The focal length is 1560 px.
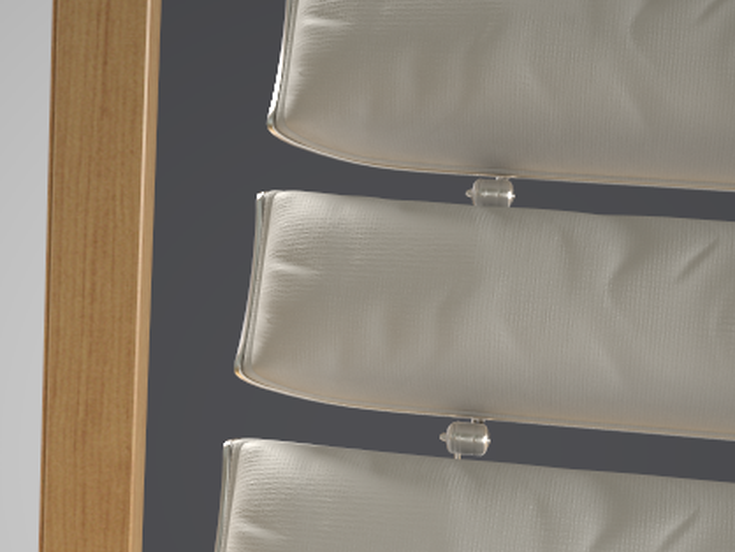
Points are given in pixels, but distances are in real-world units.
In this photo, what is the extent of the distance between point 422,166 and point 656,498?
0.27 m

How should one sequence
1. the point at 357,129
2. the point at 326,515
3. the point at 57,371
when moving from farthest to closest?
1. the point at 57,371
2. the point at 357,129
3. the point at 326,515

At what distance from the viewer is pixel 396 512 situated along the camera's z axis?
2.89ft

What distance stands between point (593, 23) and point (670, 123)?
0.25 feet

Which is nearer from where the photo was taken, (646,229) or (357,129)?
(646,229)

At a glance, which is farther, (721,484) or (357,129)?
(357,129)

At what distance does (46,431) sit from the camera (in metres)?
1.40

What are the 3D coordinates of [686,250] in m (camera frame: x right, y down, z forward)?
(0.19, -0.01, 0.90)

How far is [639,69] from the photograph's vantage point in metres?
0.94

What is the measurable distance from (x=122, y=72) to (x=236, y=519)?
0.57 m

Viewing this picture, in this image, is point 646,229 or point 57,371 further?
point 57,371

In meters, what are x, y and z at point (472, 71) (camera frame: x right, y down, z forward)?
(0.06, -0.12, 0.95)

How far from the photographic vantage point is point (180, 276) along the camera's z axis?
55.4 inches

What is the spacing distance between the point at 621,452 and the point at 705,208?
234 mm

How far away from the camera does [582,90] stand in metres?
0.94

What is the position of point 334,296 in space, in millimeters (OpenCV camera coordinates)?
(-19, 12, 926)

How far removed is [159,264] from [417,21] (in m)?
0.51

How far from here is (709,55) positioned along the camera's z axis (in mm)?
932

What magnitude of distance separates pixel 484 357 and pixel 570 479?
87 millimetres

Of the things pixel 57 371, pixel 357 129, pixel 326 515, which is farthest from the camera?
pixel 57 371

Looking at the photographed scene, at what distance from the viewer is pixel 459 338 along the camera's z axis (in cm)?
91

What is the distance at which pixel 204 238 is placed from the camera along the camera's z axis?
1405 mm

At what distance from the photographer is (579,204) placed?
4.60 ft
